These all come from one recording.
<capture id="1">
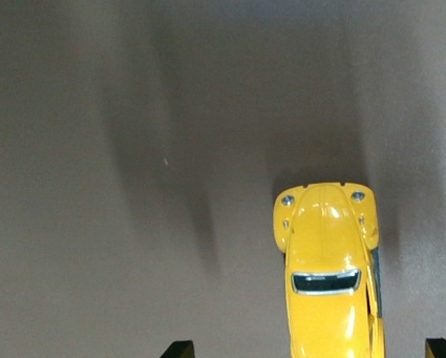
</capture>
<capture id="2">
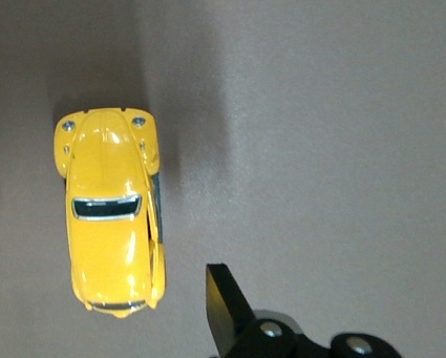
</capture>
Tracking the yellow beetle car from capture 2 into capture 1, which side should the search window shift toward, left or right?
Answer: right
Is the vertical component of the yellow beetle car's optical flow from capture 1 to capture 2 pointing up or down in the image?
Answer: up
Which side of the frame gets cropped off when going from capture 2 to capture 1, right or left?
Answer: right
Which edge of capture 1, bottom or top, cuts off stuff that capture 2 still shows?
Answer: bottom
